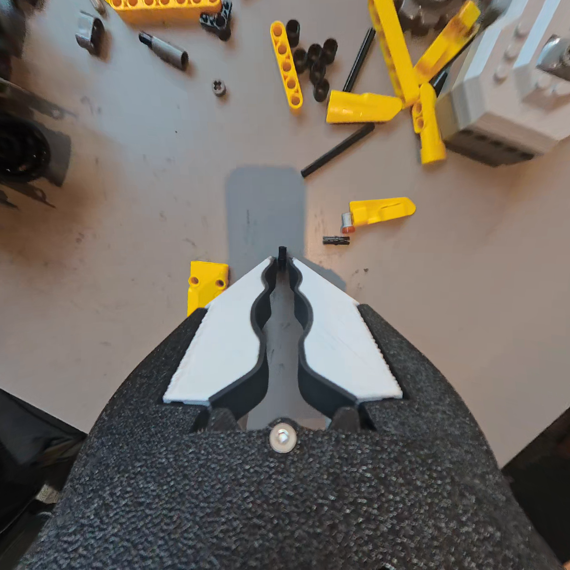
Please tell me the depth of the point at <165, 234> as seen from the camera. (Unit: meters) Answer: Depth: 0.152 meters.
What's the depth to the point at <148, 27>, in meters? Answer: The depth is 0.128 meters.
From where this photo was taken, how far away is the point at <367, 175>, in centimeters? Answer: I'd estimate 14.2 centimeters.
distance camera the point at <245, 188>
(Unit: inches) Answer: Its depth is about 5.7 inches.
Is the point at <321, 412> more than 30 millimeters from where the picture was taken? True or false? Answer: true
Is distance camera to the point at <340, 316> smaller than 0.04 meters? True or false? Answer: false
